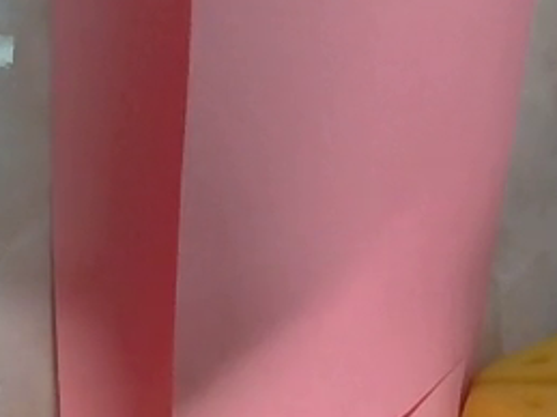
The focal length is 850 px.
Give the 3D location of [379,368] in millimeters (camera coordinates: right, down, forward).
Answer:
(18, 29, 150)

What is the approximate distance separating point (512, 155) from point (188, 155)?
8.2cm

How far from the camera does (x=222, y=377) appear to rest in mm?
122

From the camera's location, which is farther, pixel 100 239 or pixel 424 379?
pixel 424 379

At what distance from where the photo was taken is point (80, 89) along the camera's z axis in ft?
0.319

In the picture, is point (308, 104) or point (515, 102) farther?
point (515, 102)

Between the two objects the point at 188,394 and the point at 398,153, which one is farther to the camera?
the point at 398,153

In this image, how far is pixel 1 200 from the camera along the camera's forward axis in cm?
9.3

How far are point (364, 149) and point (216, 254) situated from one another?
0.105 ft

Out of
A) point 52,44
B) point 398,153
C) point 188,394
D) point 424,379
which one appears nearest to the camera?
point 52,44

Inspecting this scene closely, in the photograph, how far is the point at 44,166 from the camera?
0.315 ft

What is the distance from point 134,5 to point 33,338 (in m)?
0.041

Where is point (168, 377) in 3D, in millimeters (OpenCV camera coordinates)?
(-15, 23, 115)

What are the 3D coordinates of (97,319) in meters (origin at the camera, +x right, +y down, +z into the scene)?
(-0.022, 0.014, 0.105)

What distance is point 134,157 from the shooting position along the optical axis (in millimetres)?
104

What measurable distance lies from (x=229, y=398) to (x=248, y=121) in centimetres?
4.1

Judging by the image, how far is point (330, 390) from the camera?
14.1 cm

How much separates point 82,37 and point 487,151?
89 millimetres

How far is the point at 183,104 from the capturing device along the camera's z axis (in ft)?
0.354

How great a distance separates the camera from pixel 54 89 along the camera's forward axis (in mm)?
95

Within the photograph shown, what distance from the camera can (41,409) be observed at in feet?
0.336

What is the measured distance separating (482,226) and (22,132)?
0.099m

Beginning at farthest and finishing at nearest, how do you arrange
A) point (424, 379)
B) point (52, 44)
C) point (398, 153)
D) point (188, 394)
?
point (424, 379) > point (398, 153) > point (188, 394) > point (52, 44)
